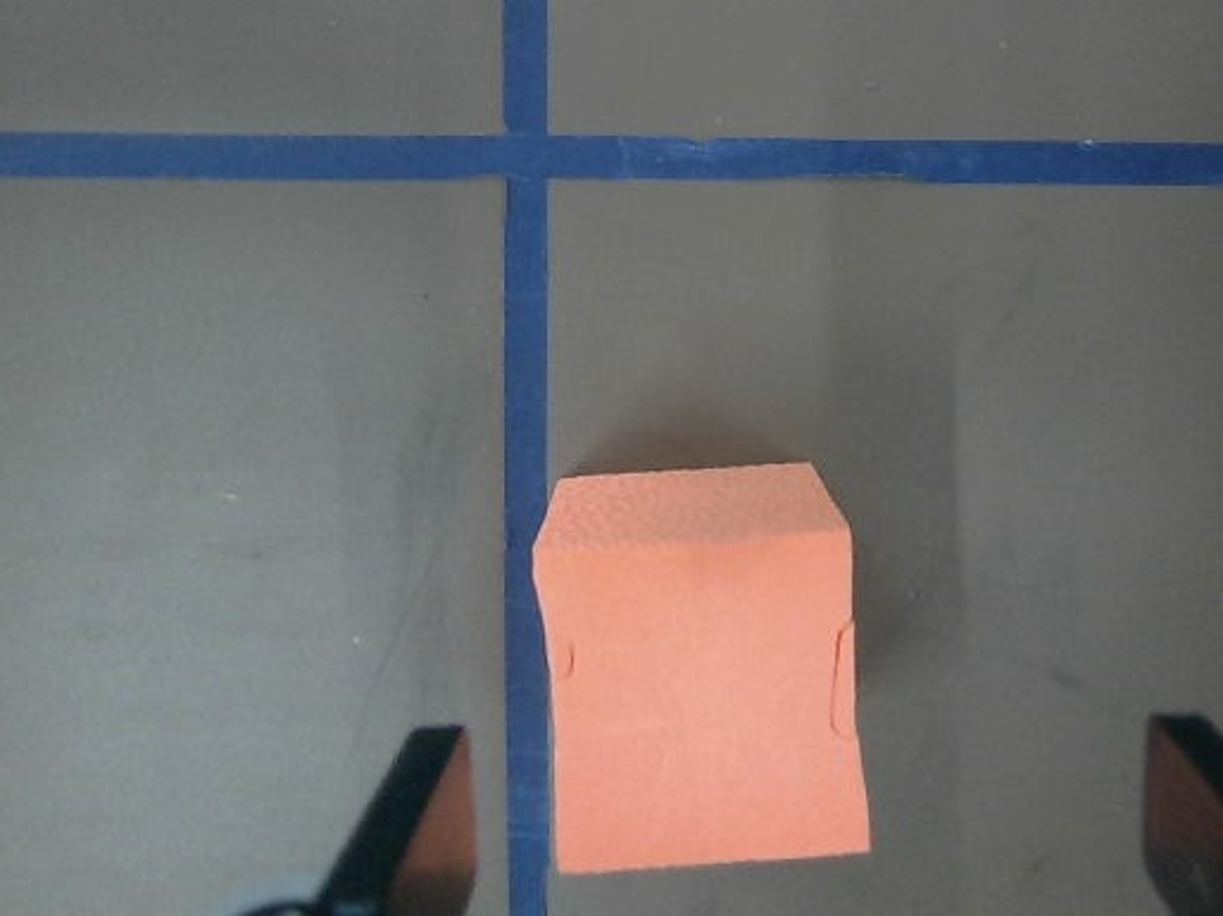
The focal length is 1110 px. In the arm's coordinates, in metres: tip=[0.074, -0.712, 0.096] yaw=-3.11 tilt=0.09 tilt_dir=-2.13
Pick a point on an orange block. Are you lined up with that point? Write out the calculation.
Orange block: at (695, 588)
Going straight down, the gripper lands at: (774, 655)
Error right in the image ≈ -0.015 m
Error up in the image ≈ 0.012 m
Image right, in the arm's axes = (cos(yaw), sin(yaw)) = (cos(-3.11), sin(-3.11)) = (-1.000, -0.032)
Image up, in the arm's axes = (-sin(yaw), cos(yaw)) = (0.032, -1.000)
Move = error right × image right + error up × image up = -0.015 × (-1.000, -0.032) + 0.012 × (0.032, -1.000) = (0.015, -0.012) m
New position = tip + move = (0.074, -0.712) + (0.015, -0.012) = (0.089, -0.724) m
Length of the move = √(0.015² + (-0.012)²) = 0.019 m
Lined up (within 0.02 m)? 0.019 < 0.02, so yes
